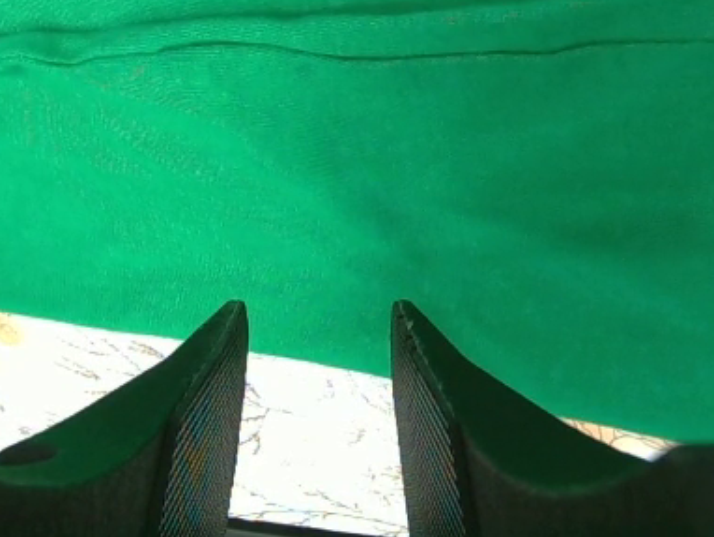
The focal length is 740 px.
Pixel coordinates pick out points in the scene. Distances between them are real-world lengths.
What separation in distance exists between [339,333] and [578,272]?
76 mm

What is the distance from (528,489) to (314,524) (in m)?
0.274

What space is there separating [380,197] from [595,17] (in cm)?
6.7

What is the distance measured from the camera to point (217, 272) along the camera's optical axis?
223mm

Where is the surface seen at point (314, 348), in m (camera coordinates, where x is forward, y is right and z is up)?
(0.229, -0.013, -0.025)

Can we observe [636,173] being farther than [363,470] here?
No

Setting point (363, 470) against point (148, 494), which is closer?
point (148, 494)

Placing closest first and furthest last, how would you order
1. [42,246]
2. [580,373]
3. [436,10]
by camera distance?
[436,10] < [580,373] < [42,246]

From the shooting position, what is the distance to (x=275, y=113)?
17.7 centimetres

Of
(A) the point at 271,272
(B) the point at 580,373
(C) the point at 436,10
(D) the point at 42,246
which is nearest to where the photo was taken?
(C) the point at 436,10

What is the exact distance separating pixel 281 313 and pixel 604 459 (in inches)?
6.15

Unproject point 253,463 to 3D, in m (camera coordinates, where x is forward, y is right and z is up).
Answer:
(0.293, -0.041, -0.076)

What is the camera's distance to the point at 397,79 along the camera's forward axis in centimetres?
15.9

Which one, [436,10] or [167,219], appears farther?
[167,219]

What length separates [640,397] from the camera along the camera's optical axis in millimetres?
187

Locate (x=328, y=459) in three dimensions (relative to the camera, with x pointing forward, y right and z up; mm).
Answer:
(271, -11, -69)

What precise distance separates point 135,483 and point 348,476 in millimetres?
217

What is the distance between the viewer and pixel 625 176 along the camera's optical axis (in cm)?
15.4

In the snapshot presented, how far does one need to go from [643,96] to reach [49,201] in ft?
0.583

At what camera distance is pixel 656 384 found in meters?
0.183

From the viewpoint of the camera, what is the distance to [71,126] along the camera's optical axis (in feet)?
0.671

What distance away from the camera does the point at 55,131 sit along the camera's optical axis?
209mm

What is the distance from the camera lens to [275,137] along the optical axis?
18.2 centimetres
